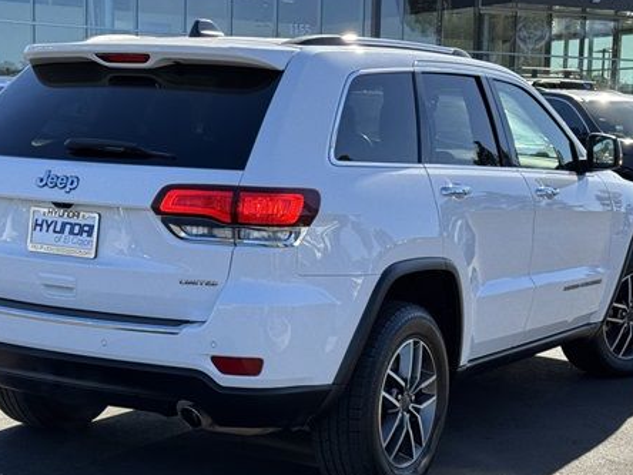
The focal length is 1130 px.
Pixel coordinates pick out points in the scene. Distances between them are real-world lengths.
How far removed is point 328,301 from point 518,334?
176cm

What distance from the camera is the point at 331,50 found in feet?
15.1

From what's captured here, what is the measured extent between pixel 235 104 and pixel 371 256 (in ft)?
2.55

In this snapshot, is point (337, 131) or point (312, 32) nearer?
point (337, 131)

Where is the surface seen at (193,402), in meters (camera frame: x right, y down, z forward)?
(-0.45, 0.60, 4.07)

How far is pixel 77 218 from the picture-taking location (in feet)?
14.0

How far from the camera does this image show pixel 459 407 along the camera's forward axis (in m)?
6.31

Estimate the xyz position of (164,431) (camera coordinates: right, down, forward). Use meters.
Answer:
(-0.76, 0.97, 5.61)

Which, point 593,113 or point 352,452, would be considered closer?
point 352,452

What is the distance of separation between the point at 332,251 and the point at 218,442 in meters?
1.67

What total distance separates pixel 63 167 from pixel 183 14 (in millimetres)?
27686

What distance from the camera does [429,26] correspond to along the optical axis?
3574 centimetres

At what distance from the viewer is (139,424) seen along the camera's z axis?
571 centimetres

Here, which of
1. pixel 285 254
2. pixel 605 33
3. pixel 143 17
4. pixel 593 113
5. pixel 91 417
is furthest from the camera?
pixel 605 33

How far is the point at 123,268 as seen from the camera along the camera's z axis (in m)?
4.15

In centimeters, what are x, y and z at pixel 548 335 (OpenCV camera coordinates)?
(122, 52, 599)

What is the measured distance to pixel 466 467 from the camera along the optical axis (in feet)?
17.2

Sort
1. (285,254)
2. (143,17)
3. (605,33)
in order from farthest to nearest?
(605,33), (143,17), (285,254)

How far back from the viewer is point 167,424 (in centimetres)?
572

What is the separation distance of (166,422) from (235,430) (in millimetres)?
1608

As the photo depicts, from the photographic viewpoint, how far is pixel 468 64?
18.2 feet

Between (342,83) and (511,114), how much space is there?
5.20ft

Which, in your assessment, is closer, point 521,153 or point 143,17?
point 521,153
